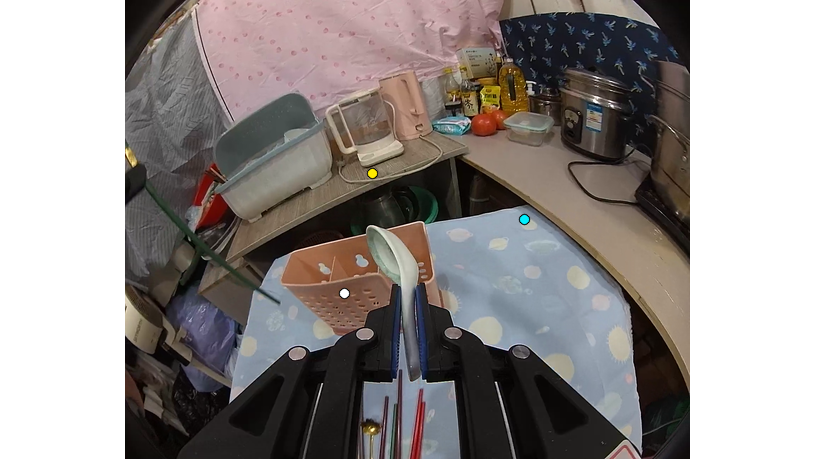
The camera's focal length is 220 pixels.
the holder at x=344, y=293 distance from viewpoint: 9 inches
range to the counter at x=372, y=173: 23 inches
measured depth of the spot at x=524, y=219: 16 inches
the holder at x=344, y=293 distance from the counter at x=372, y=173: 17 inches
